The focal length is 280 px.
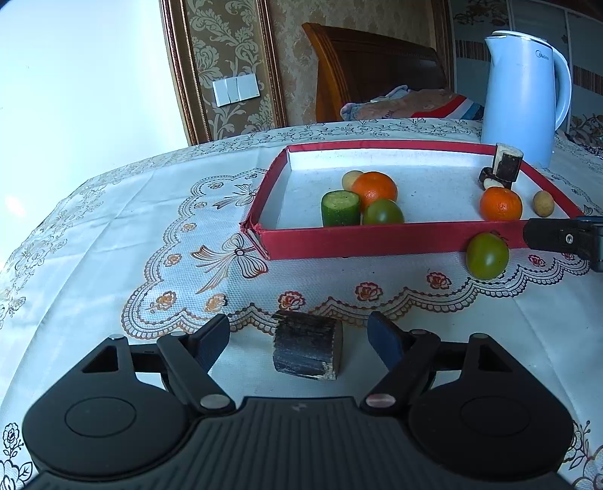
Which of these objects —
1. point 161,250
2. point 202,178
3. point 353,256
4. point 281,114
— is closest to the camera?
point 353,256

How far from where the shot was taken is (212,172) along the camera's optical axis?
410 mm

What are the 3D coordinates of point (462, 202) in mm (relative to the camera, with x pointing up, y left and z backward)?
(51, -173, -258)

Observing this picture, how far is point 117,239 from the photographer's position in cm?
28.7

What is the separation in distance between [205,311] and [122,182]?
0.429m

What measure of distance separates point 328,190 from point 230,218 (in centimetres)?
11.1

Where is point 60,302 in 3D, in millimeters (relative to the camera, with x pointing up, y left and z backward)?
(-52, 243, -208)

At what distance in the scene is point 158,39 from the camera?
0.573 metres

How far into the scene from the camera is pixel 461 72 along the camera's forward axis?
2.559m

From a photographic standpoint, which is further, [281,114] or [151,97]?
[281,114]

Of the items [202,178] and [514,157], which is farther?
[202,178]

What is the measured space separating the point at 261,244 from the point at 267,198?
73 millimetres

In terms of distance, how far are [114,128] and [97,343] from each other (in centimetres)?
74.4

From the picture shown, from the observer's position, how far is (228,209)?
0.999 feet

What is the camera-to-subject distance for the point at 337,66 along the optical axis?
1024 millimetres

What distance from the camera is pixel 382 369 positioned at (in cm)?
14.0

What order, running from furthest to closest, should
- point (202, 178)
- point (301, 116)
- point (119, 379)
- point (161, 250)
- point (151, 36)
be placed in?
point (301, 116) → point (151, 36) → point (202, 178) → point (161, 250) → point (119, 379)

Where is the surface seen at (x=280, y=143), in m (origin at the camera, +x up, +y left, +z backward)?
(0.196, 0.032, -0.487)

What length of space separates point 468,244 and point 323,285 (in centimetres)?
12.0

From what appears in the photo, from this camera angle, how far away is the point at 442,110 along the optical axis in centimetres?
119.6

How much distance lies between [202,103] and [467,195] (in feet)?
2.617

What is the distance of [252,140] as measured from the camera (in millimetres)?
539

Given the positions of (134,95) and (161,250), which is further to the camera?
(134,95)
